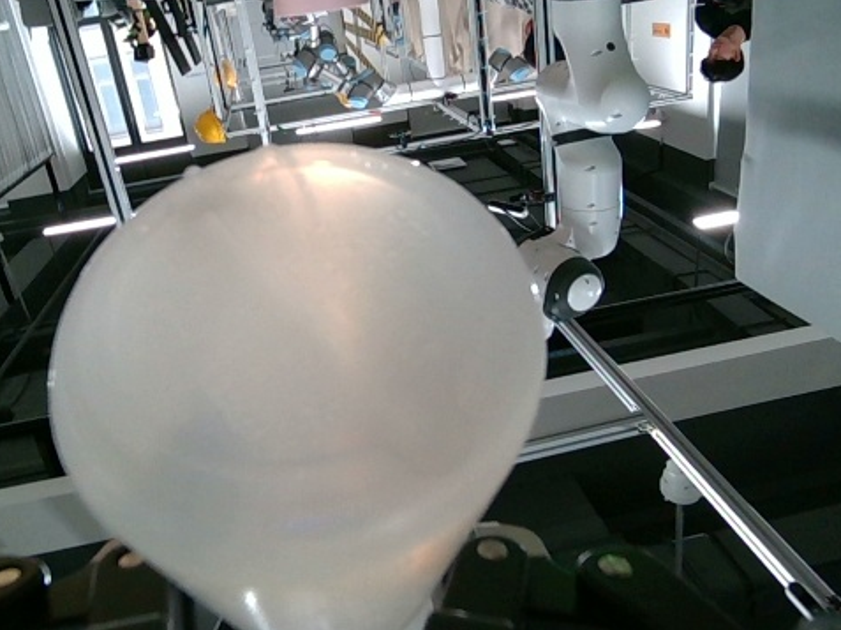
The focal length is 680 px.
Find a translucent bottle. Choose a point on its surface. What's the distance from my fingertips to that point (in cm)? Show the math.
Where the fingertips would meet: at (334, 485), depth ≈ 16.4 cm
Translucent bottle: at (297, 383), depth ≈ 9.7 cm
Ahead = object depth - fingertip depth = 9.7 - 16.4 = -6.7 cm
Right of the fingertips ≈ -0.1 cm
Down from the fingertips ≈ -3.9 cm
Total distance = √(ahead² + right² + down²) = √((-6.7)² + (-0.1)² + (-3.9)²) = 7.8 cm
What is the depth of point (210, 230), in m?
0.109
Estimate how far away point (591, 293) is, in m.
1.159
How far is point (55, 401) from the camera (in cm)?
9.5
